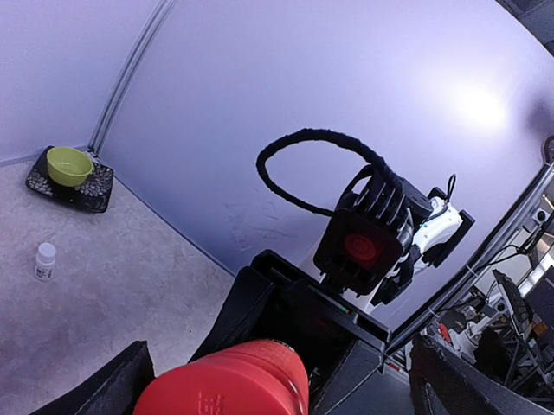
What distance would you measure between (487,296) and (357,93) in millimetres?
631

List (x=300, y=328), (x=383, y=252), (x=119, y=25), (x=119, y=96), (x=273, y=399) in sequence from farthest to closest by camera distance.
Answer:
(x=119, y=96), (x=119, y=25), (x=300, y=328), (x=383, y=252), (x=273, y=399)

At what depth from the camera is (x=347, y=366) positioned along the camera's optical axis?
0.449 ft

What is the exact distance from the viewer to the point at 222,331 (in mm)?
142

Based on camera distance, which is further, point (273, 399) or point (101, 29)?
point (101, 29)

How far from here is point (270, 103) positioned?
67.0 centimetres

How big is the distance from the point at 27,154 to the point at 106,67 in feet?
0.971

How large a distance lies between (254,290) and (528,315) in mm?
925

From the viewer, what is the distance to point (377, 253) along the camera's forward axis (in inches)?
4.88

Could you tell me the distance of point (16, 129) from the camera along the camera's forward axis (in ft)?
1.611

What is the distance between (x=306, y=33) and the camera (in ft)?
1.998

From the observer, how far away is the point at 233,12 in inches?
24.76

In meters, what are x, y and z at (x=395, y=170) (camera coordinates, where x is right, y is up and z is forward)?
(0.260, 0.083, 0.645)

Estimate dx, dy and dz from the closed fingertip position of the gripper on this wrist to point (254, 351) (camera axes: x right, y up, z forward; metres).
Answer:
(-0.010, -0.001, 0.009)

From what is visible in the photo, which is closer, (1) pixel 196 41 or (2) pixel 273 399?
(2) pixel 273 399

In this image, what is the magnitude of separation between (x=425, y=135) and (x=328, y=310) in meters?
0.579

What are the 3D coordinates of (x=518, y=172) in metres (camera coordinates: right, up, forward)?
(0.576, 0.085, 0.571)

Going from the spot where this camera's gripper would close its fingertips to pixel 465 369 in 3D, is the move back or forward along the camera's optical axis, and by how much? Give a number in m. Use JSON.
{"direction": "back", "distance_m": 0.029}

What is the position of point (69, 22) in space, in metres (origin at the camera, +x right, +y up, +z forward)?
(-0.430, 0.384, 0.444)

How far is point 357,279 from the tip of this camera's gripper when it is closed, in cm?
6.1

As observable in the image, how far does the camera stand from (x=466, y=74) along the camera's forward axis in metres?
0.550

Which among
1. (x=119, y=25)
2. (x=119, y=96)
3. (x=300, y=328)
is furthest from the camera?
(x=119, y=96)

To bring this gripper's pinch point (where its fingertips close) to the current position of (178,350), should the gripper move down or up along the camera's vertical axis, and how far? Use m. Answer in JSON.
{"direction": "down", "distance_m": 0.185}

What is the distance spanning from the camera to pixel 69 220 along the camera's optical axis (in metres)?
0.510

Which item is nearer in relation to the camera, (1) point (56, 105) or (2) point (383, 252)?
(2) point (383, 252)

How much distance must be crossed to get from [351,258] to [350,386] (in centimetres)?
6.5

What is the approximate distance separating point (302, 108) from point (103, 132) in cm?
58.0
